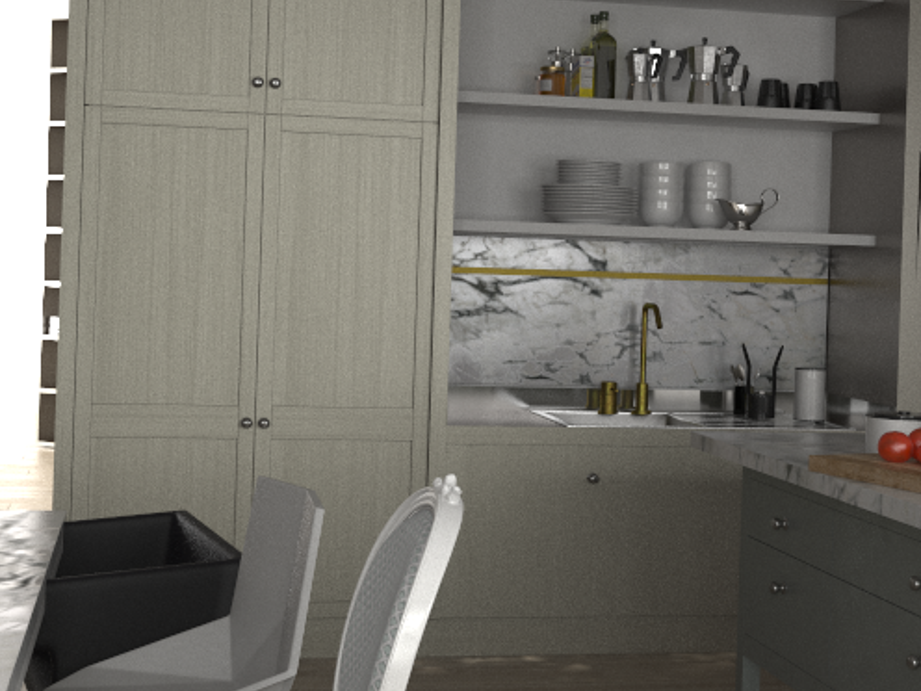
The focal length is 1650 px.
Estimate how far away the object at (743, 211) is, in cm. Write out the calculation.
Edge pixels: (716, 205), (778, 194)
Real size: about 19.1 cm
Size in the image = sqrt((778 - 716)^2 + (205 - 194)^2) = 63 px
Distance = focal length * real size / size in the image = 1650 * 19.1 / 63 = 500.2 cm
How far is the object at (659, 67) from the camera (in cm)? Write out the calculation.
Edge pixels: (626, 58), (690, 58)
Real size: about 19.8 cm
Size in the image = 690 - 626 = 64 px
Distance = focal length * real size / size in the image = 1650 * 19.8 / 64 = 510.5 cm
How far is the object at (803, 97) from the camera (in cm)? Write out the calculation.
Edge pixels: (757, 93), (840, 95)
Real size: about 25.6 cm
Size in the image = sqrt((840 - 757)^2 + (95 - 93)^2) = 83 px
Distance = focal length * real size / size in the image = 1650 * 25.6 / 83 = 508.9 cm
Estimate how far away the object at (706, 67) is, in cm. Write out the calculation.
Edge pixels: (704, 38), (704, 104)
Real size: about 19.8 cm
Size in the image = 104 - 38 = 66 px
Distance = focal length * real size / size in the image = 1650 * 19.8 / 66 = 495.0 cm
